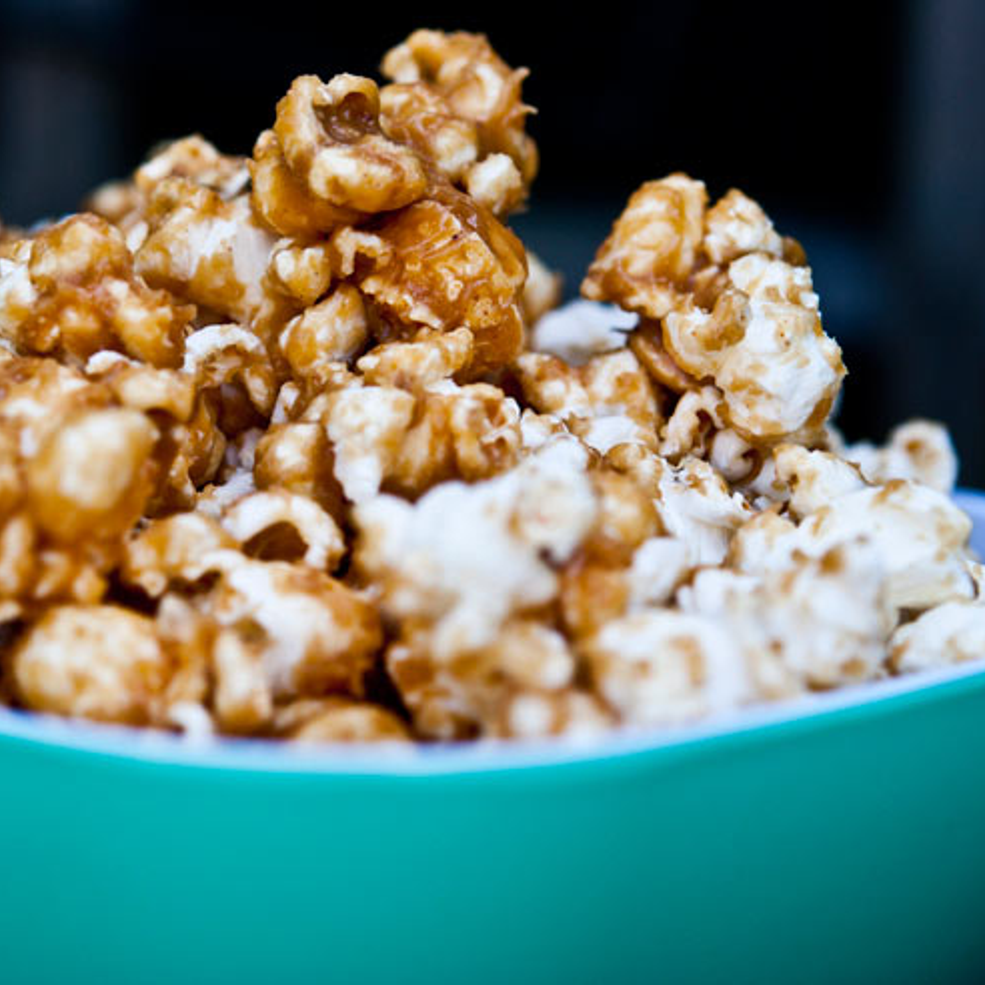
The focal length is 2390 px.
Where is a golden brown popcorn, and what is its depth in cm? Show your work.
Pixel: (723, 307)
Endpoints: (631, 197), (823, 423)
Span in pixels = √((823 − 631)² + (423 − 197)²) = 297 px
Actual span ≈ 4.3 cm
Depth = focal length × actual span ÷ span in pixels = 2390 × 4.3 ÷ 297 = 34.6 cm
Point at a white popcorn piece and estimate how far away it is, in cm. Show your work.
Pixel: (479, 545)
Endpoints: (381, 593), (591, 487)
Span in pixels = √((591 − 381)² + (593 − 487)²) = 235 px
Actual span ≈ 2.8 cm
Depth = focal length × actual span ÷ span in pixels = 2390 × 2.8 ÷ 235 = 28.5 cm
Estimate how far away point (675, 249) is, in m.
0.360
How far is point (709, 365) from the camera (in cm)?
34.7
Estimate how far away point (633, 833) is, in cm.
26.4
